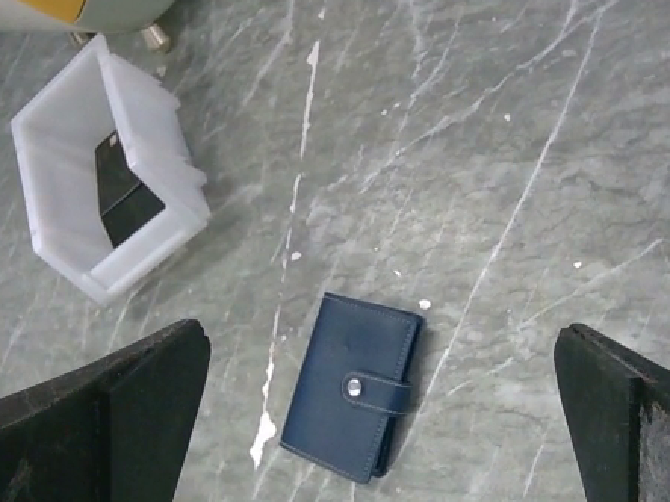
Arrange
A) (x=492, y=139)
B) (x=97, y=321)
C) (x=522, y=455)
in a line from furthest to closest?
1. (x=97, y=321)
2. (x=492, y=139)
3. (x=522, y=455)

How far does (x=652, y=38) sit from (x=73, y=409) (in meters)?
0.362

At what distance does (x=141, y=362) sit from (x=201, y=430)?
354mm

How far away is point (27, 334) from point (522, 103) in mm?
502

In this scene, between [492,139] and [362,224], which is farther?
[362,224]

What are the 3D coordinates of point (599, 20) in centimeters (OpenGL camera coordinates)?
(16.4, 14.4, -35.5)

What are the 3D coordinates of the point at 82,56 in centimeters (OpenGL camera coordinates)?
(-20.3, 15.7, -50.9)

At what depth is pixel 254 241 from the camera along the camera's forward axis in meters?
0.468

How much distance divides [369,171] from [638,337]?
0.211 meters

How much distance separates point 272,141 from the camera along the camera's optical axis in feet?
1.583

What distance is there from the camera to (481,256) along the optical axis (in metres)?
0.362

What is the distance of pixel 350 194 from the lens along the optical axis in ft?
1.407

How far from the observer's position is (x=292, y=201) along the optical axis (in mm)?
456

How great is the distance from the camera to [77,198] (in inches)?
21.29

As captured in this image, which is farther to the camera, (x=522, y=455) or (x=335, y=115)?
(x=335, y=115)

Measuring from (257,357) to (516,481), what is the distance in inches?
8.03

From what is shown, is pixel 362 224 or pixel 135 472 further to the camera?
pixel 362 224

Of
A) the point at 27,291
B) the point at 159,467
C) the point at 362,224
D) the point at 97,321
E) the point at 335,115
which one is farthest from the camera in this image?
the point at 27,291

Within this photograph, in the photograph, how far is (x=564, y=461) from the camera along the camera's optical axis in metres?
0.307

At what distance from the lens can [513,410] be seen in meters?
0.329

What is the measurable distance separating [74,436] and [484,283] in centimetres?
29.2

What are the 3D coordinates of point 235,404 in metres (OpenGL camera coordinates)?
(-0.072, -0.112, -0.442)

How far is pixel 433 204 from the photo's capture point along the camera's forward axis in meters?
0.390
